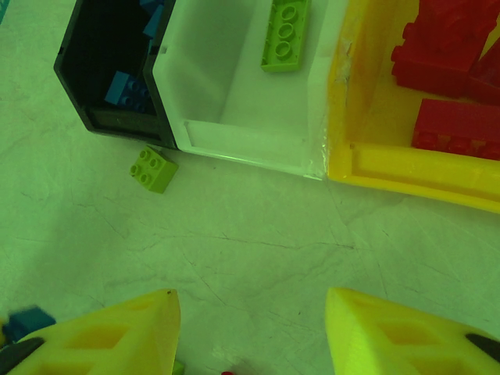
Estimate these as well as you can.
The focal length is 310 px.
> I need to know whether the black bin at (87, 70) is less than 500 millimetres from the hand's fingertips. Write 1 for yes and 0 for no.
1
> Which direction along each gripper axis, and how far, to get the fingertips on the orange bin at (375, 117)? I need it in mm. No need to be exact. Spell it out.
Eighty-seven millimetres to the right; twenty-three millimetres up; one hundred forty-four millimetres forward
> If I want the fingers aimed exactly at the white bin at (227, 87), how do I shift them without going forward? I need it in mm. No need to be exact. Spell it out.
Nineteen millimetres to the left; thirty-three millimetres up
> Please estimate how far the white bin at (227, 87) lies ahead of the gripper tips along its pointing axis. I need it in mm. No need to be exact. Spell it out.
Two hundred thirteen millimetres
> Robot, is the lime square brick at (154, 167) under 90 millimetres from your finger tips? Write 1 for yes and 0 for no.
0
